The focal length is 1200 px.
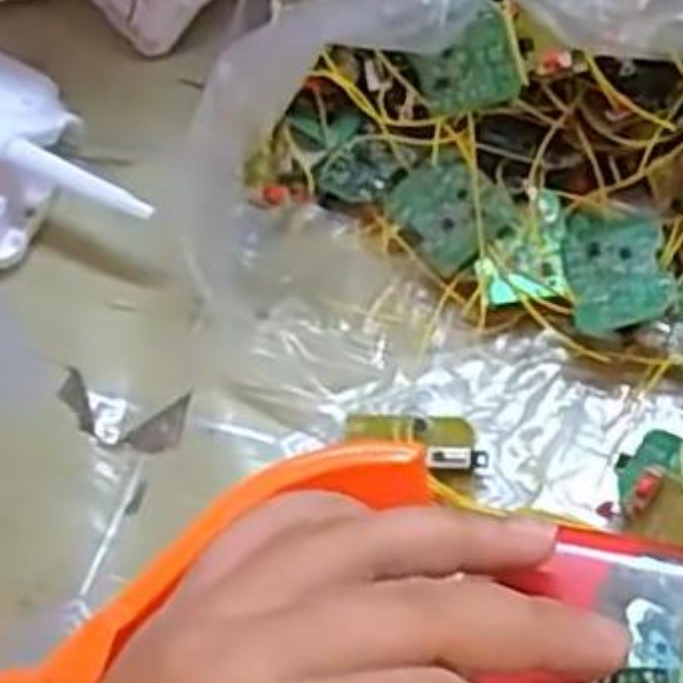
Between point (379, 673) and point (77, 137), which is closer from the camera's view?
point (379, 673)

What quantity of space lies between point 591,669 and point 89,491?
204mm

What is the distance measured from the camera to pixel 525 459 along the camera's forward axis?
385mm

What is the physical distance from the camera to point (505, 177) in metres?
0.411

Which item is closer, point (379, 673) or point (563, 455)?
point (379, 673)

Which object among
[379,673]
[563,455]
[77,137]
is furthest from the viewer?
[77,137]

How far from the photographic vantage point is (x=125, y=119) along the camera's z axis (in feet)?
1.554

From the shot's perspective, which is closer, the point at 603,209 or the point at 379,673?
the point at 379,673

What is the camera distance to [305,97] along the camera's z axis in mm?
447

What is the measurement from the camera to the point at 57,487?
406 mm

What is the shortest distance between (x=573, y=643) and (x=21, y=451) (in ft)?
0.743

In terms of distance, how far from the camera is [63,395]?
0.419 metres

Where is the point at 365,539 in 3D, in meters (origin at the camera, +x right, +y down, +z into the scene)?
(0.005, 0.041, 0.256)

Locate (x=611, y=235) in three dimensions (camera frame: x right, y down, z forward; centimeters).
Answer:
(9.1, -3.5, 39.4)

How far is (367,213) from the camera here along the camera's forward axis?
43.0 cm

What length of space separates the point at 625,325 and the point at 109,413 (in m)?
0.173

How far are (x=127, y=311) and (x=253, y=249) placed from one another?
4.8cm

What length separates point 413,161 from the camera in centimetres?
42.7

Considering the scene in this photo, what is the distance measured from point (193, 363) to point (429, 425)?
8.4 cm

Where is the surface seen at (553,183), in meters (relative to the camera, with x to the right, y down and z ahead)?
(0.075, -0.056, 0.417)

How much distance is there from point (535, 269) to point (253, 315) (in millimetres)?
97

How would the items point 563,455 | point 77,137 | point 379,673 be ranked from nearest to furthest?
point 379,673, point 563,455, point 77,137

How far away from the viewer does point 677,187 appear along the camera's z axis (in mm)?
402
